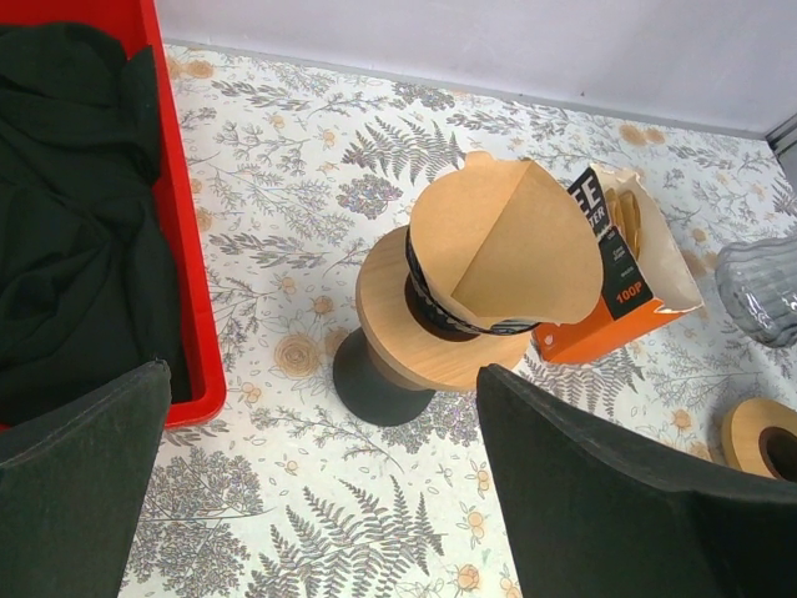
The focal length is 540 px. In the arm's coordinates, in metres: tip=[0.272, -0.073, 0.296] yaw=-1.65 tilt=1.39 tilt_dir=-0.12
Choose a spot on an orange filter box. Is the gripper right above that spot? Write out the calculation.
Orange filter box: pixel (650, 294)
Spot straight below the gripper: (242, 517)
Gap right in the image ≈ 0.287 m
Gap up in the image ≈ 0.152 m
Image right, in the arm's axes = (cos(yaw), sin(yaw)) = (cos(-1.65), sin(-1.65)) = (-0.079, -0.997)
Image up, in the arm's axes = (-sin(yaw), cos(yaw)) = (0.997, -0.079)
Move = gap right · image right + gap up · image up = 0.287 · (-0.079, -0.997) + 0.152 · (0.997, -0.079) = (0.129, -0.298) m
Target = tip + move = (0.272, -0.073) + (0.129, -0.298) = (0.401, -0.371) m
Length of the move = √(0.129² + (-0.298)²) = 0.325 m
Lined up (within 0.02 m)? 0.325 ≥ 0.02, so no
